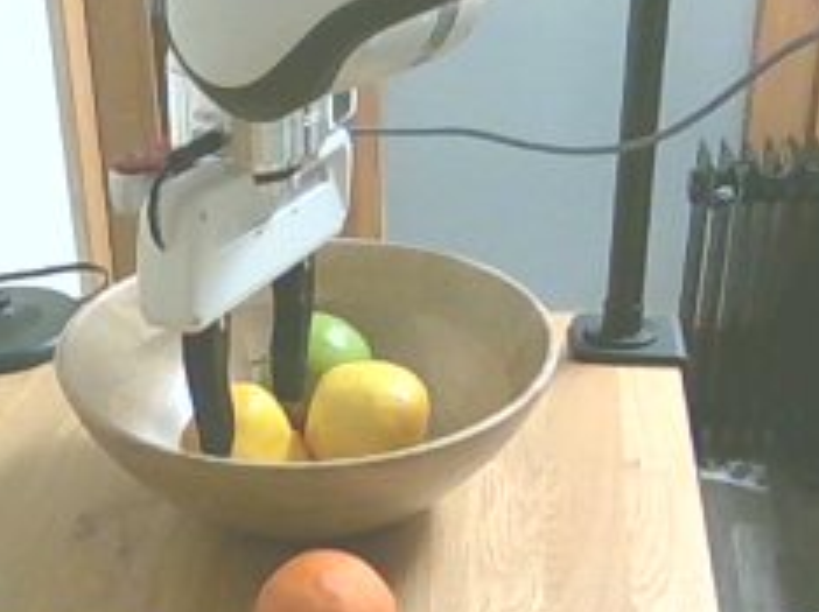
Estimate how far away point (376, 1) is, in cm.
56.8
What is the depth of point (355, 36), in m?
0.58
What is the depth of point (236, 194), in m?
0.75
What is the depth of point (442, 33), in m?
0.67
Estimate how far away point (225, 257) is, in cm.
75.1
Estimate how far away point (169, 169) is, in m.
0.71
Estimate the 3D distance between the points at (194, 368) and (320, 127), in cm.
15.2
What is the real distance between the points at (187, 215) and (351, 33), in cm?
16.1
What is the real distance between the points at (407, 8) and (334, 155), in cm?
27.8
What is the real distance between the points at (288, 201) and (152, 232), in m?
0.12
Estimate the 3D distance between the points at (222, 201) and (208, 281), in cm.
4.3
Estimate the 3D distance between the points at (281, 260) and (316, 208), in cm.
5.0
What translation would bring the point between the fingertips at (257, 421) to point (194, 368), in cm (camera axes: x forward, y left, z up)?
-6.6, 3.8, 3.0
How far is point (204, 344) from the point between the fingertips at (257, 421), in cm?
9.7
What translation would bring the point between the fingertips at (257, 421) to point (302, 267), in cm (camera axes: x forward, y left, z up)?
-1.0, -2.8, 9.4
